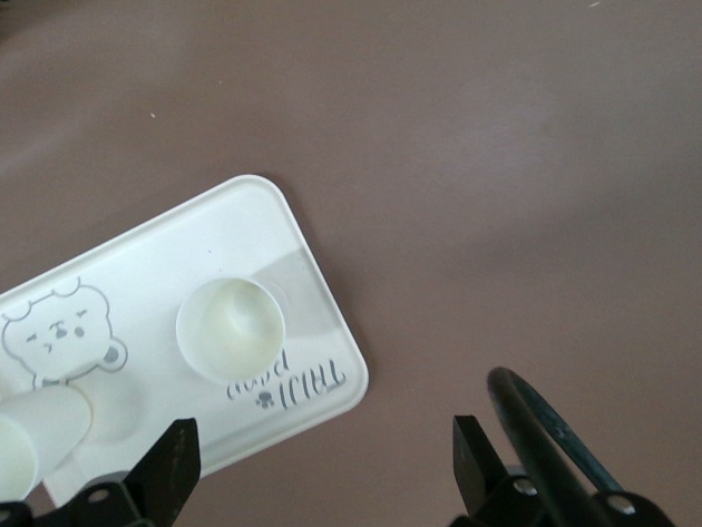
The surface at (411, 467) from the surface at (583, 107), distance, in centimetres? 34.9 cm.
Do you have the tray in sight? Yes.
